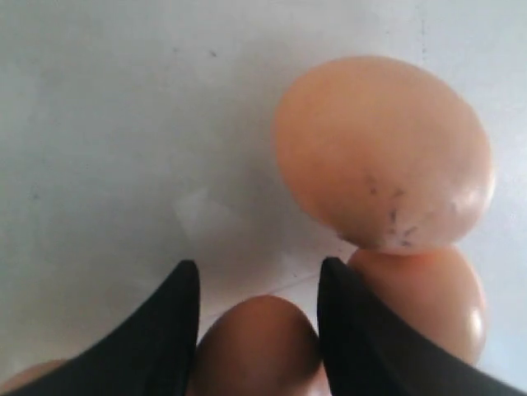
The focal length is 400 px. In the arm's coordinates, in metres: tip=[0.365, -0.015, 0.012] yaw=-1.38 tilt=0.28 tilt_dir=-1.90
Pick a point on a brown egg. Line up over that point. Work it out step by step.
Brown egg: at (383, 153)
Spot straight below the gripper: (260, 289)
Offset right in the image ≈ 0.021 m
Offset up in the image ≈ 0.050 m
Image right, in the arm's axes = (cos(yaw), sin(yaw)) = (cos(-1.38), sin(-1.38)) = (0.190, -0.982)
Image up, in the arm's axes = (-sin(yaw), cos(yaw)) = (0.982, 0.190)
Move = offset right · image right + offset up · image up = 0.021 · (0.190, -0.982) + 0.050 · (0.982, 0.190) = (0.053, -0.011) m
Goal = tip + move = (0.365, -0.015) + (0.053, -0.011) = (0.418, -0.026) m
Distance to move = √(0.053² + (-0.011)²) = 0.054 m
Lined up to begin with (within 0.02 m)? 0.054 ≥ 0.02, so no
